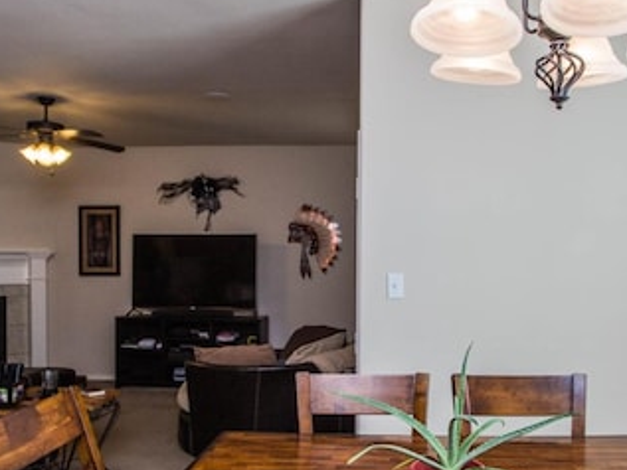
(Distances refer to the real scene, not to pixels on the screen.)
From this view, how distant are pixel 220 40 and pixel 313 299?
11.6 feet

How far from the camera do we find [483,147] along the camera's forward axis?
2.69m

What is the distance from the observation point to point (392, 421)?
2666 millimetres

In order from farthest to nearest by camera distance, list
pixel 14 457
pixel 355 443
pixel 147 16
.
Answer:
1. pixel 147 16
2. pixel 355 443
3. pixel 14 457

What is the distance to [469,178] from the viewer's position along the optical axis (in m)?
2.69

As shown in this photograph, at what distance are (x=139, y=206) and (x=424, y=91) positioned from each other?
4.71 meters

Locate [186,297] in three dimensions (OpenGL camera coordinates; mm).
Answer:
(-1296, -664, -6533)

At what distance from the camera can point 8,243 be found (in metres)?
6.67

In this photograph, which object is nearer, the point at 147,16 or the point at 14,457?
the point at 14,457

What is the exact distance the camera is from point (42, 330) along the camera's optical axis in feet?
22.0

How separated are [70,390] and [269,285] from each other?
5.17 meters

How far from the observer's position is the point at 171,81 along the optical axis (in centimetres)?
435

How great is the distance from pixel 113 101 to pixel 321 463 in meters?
4.09

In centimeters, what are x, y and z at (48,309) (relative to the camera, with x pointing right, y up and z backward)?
(-278, -80, -678)

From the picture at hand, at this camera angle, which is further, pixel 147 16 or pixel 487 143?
pixel 147 16

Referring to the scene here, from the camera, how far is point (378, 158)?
2735mm

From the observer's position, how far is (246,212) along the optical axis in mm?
6682

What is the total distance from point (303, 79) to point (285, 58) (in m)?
0.44

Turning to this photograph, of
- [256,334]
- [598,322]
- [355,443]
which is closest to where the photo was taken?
[355,443]

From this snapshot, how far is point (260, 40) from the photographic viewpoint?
11.4ft

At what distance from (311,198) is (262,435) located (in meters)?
4.93

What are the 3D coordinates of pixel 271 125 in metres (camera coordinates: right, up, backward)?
(-0.35, 0.98, -5.63)
